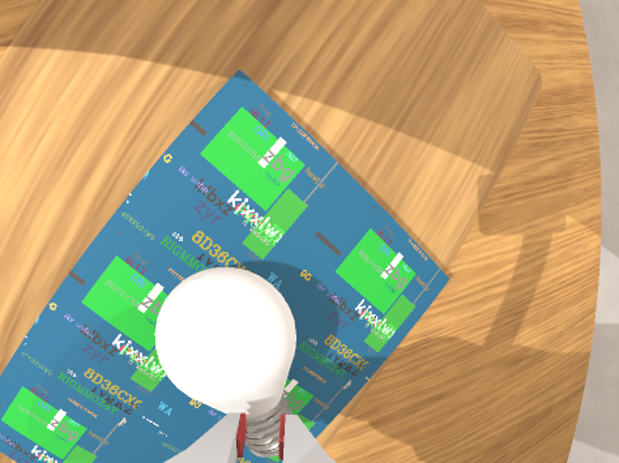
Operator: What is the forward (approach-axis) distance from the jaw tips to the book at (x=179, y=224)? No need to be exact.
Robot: 5 cm along the approach axis.
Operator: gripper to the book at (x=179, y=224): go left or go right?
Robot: Easy: left.
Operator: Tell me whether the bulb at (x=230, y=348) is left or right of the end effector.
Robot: Hmm, left.
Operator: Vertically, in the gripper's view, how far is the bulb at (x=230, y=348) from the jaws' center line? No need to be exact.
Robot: Estimate: 3 cm up.
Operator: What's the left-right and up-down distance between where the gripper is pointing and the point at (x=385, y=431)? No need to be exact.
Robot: Move 7 cm right and 9 cm down to align with the point at (x=385, y=431).
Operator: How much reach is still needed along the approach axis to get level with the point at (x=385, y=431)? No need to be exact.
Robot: Around 10 cm forward.
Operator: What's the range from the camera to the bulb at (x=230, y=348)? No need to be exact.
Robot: It's roughly 14 cm from the lens.
